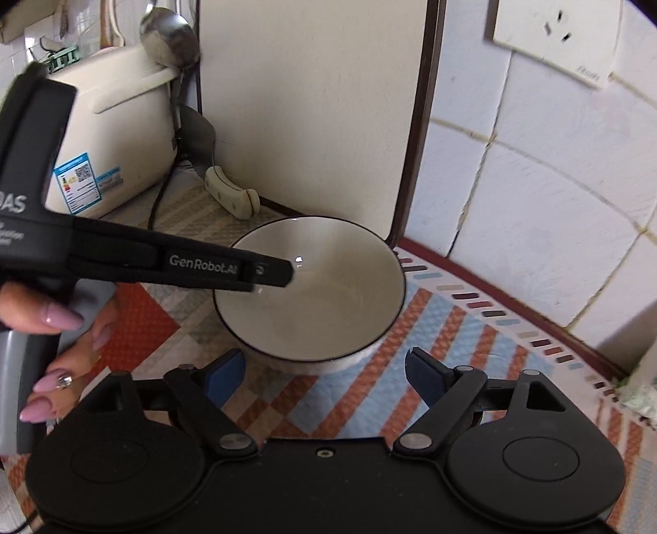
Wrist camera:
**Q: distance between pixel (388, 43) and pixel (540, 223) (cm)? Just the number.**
18.8

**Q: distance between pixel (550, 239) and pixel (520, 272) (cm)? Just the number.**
4.7

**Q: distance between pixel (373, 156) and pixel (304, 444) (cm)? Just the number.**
22.0

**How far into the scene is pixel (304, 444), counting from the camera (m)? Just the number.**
0.057

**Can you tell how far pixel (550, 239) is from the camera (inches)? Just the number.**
8.2

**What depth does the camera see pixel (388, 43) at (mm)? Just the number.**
166

